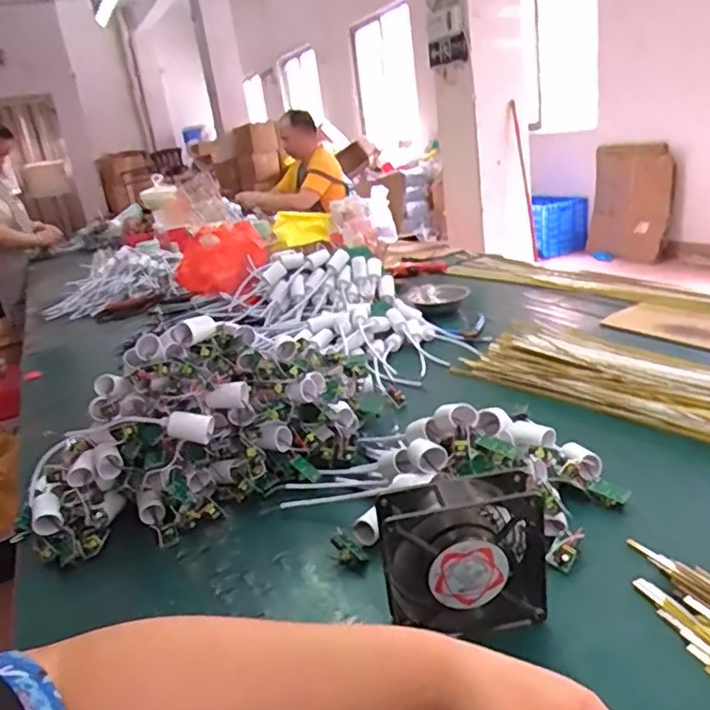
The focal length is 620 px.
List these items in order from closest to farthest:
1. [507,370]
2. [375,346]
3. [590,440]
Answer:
[590,440], [507,370], [375,346]

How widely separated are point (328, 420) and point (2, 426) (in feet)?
6.526

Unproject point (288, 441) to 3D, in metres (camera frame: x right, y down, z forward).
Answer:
(-0.080, 0.105, 0.751)

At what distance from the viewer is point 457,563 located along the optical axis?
45.9 cm

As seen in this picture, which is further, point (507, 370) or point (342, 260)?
point (342, 260)

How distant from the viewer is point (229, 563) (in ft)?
2.012

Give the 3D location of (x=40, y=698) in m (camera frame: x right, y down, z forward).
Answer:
(-0.156, 0.171, 0.308)

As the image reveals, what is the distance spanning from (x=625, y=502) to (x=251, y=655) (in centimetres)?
42.1

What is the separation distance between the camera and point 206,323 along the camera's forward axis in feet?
2.442

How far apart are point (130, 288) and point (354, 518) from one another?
1.499 meters

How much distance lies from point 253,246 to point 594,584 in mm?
1258

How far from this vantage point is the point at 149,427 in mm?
698

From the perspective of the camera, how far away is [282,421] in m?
0.741

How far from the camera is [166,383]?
709mm

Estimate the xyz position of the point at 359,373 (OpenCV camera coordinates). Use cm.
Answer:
(0.6, 2.6, 86.2)

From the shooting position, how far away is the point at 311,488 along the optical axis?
2.342ft

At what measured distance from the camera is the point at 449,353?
3.784ft

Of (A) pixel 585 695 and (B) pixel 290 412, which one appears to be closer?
(A) pixel 585 695

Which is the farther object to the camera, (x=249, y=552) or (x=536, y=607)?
(x=249, y=552)

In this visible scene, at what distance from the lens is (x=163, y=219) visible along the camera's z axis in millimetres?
2742

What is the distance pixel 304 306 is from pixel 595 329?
54.5 centimetres

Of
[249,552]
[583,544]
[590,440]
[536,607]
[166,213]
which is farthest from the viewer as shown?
[166,213]

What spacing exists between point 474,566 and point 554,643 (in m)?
0.087
